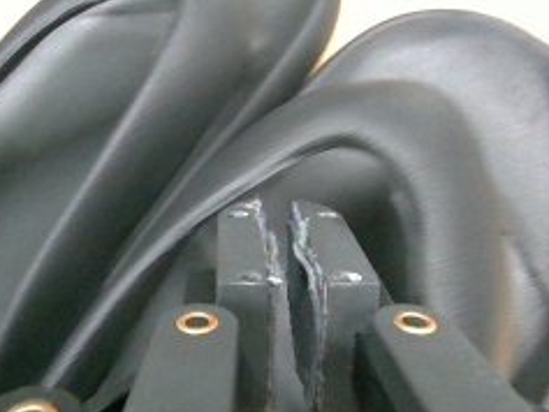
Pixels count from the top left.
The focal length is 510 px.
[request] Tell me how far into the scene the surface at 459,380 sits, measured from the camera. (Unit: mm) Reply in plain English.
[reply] I'd say 61 mm.
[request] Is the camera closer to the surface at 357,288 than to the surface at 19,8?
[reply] yes
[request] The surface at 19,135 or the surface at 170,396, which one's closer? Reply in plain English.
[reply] The surface at 170,396 is nearer.
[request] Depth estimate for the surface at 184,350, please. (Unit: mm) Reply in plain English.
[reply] The surface at 184,350 sits about 65 mm away.
